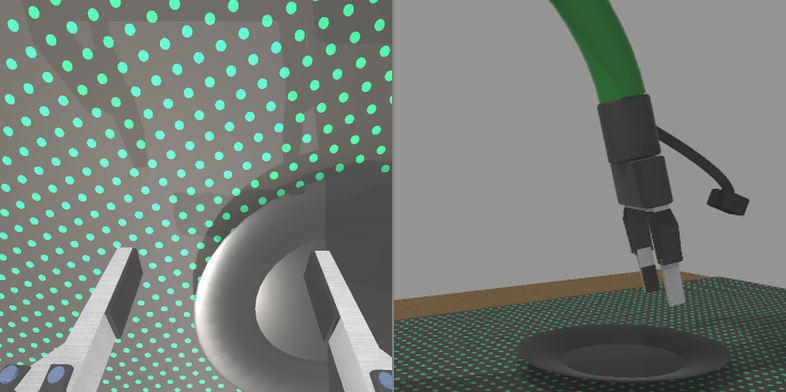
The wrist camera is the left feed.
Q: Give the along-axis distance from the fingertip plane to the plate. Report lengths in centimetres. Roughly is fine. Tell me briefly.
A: Measured along the approach axis, the fingertips are short of the plate by 4 cm.
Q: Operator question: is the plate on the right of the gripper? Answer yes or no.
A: yes
